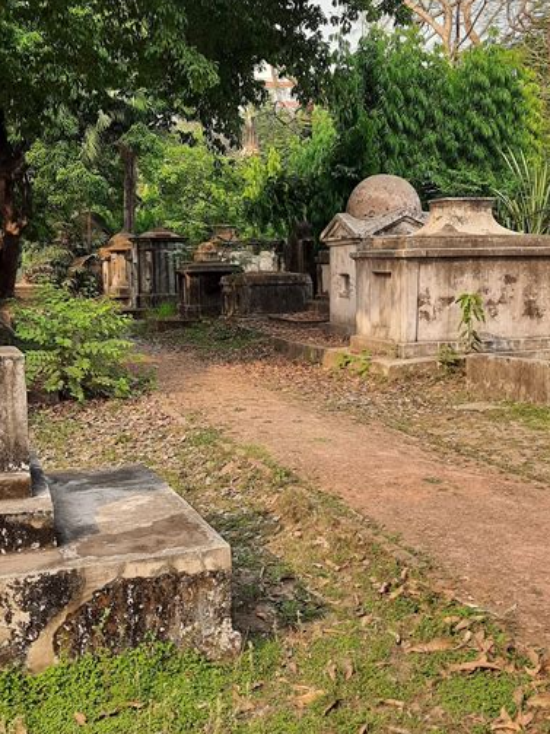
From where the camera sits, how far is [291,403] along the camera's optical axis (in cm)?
895

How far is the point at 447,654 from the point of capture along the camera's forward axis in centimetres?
329

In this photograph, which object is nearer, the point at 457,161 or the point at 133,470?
the point at 133,470

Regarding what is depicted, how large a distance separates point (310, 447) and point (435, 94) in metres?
14.5

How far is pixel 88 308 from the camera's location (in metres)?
9.35

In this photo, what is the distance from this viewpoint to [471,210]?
36.2 feet

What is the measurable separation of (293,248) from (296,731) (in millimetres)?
18565

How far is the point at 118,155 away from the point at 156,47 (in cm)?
1917

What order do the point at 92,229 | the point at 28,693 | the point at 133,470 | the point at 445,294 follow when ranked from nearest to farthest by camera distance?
the point at 28,693, the point at 133,470, the point at 445,294, the point at 92,229

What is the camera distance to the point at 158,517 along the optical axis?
3554 millimetres

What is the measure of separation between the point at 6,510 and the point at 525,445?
468 cm

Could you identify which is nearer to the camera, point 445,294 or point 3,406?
point 3,406

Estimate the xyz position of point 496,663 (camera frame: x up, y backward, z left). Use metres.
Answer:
(-1.11, -3.19, -0.83)

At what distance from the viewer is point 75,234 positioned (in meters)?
31.8

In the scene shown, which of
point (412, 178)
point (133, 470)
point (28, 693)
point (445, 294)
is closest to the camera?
point (28, 693)

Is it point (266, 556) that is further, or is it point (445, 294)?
point (445, 294)

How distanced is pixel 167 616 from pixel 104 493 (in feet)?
2.99

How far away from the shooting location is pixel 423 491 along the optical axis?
5.38m

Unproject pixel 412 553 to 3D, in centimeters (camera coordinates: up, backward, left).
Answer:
(-93, -424, -69)

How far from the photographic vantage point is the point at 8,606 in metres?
2.92

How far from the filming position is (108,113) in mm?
24343

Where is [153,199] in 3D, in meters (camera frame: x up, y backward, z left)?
(5.92, -29.85, 4.27)

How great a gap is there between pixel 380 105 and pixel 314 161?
1991 millimetres
